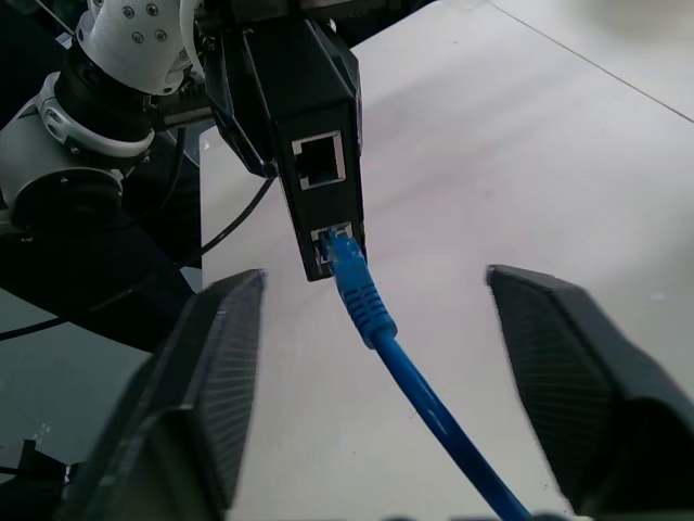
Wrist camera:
camera depth of the spot at x=397, y=373 (metres): 0.089
the spot at x=300, y=342 depth (from camera) (metres): 0.308
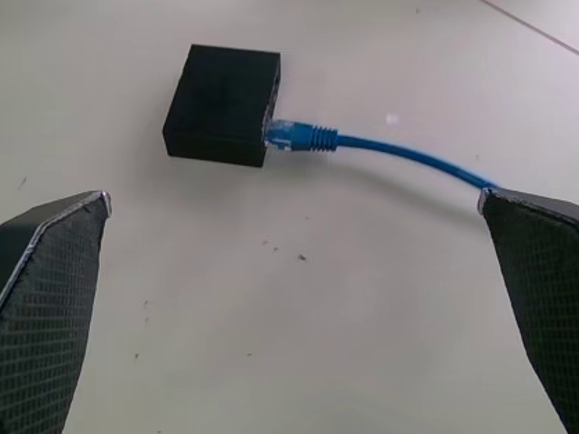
camera depth of the spot at x=58, y=315 (metres): 0.074
the spot at x=354, y=126 depth (from camera) (metres): 0.263
